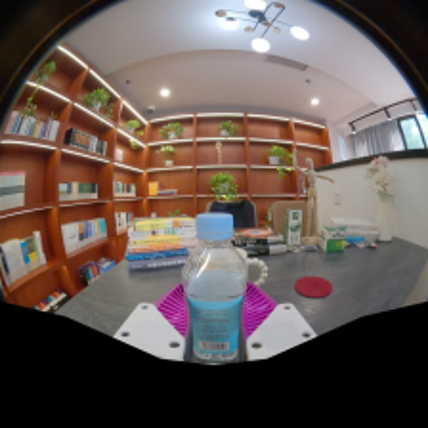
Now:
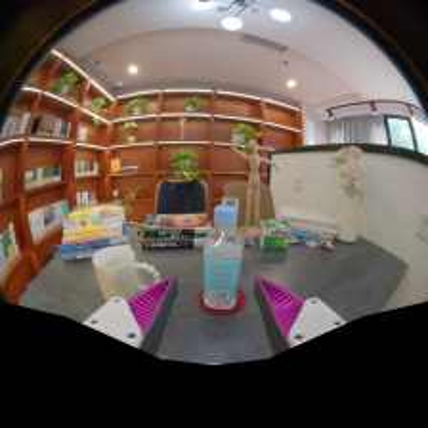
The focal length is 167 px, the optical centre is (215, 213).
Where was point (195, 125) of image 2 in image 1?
[231, 148]
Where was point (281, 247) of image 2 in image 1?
[340, 249]
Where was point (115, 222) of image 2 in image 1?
[190, 233]
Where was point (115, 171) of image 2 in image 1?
[153, 193]
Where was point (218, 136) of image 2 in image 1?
[254, 159]
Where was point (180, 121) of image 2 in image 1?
[216, 145]
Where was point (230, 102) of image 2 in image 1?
[261, 124]
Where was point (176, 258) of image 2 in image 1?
hidden
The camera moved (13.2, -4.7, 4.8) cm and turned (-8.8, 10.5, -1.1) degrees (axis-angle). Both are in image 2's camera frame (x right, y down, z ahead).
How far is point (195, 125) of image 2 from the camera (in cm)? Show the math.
Same point in image 1: (231, 148)
Lens distortion: too large to triangulate
Depth ≈ 227.9 cm
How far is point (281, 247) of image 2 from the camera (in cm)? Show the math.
Same point in image 1: (340, 249)
Lens distortion: too large to triangulate
Depth ≈ 46.5 cm
